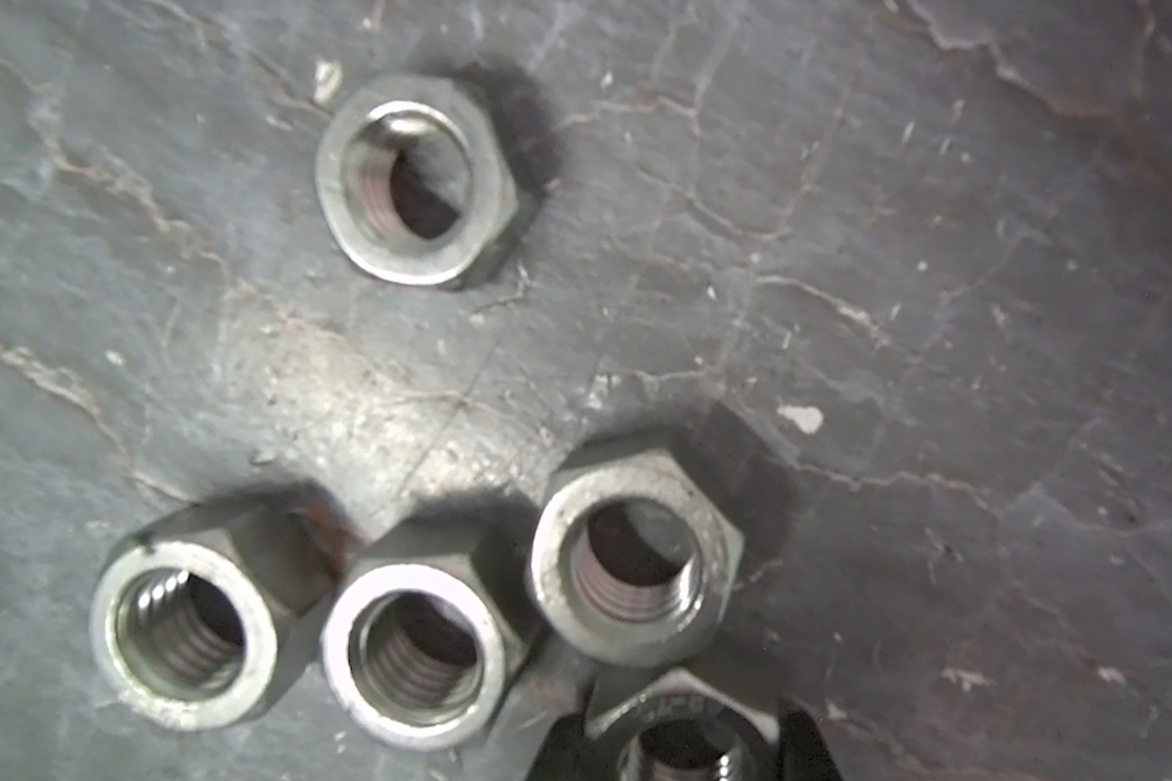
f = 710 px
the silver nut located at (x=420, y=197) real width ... 21 millimetres
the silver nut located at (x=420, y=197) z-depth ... 88 millimetres
